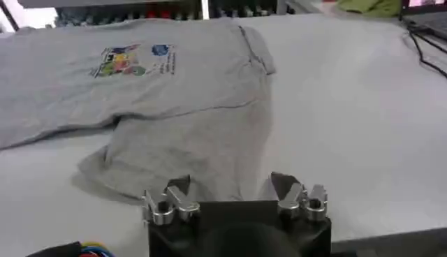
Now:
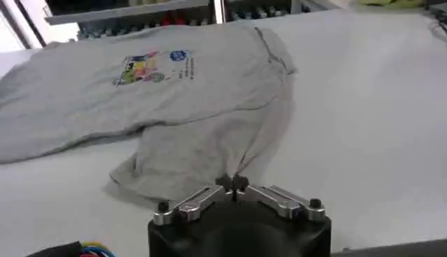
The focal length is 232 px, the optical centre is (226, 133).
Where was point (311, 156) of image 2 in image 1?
[285, 154]
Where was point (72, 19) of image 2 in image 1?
[49, 4]
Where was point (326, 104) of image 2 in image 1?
[303, 105]
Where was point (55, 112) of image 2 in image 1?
[25, 102]
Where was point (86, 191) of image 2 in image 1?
[56, 185]
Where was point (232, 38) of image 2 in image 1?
[215, 35]
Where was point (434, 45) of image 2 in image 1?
[404, 54]
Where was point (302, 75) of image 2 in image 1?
[280, 75]
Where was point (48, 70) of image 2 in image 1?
[19, 56]
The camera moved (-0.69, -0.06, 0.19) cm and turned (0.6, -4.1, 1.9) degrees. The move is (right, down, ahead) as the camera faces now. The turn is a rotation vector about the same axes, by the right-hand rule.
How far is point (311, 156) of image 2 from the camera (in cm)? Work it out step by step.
Same point in image 1: (285, 154)
Lens distortion: small
Corrected for the turn = (285, 154) rotated by (-0.6, 4.1, -1.9) degrees = (304, 155)
Shift in x = 304 - 311 = -7 px, too small to triangulate
Estimated depth ≈ 26.1 cm
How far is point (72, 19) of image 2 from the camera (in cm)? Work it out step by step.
Same point in image 1: (49, 4)
Lens distortion: small
Corrected for the turn = (49, 4) rotated by (-0.6, 4.1, -1.9) degrees = (71, 19)
Shift in x = 71 - 72 = -1 px, too small to triangulate
Estimated depth ≈ 122.1 cm
